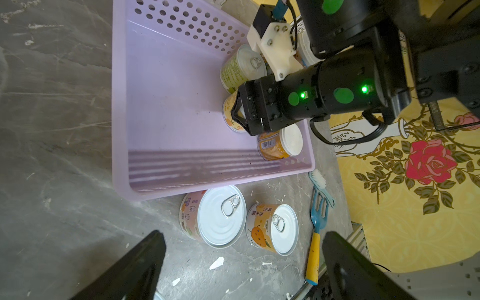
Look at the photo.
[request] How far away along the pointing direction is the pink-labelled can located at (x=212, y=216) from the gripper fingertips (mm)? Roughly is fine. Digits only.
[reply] 88
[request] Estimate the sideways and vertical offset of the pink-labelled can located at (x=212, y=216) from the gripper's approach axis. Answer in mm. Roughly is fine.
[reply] 36 left; 81 down
